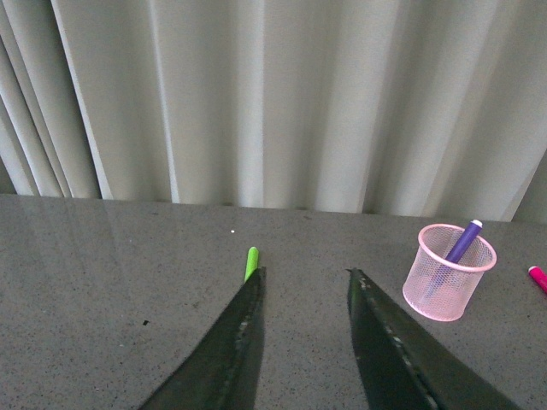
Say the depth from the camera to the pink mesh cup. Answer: 0.414 m
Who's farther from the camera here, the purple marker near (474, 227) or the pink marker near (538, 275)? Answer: the pink marker
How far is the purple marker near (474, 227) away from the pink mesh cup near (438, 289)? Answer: 0.092 m
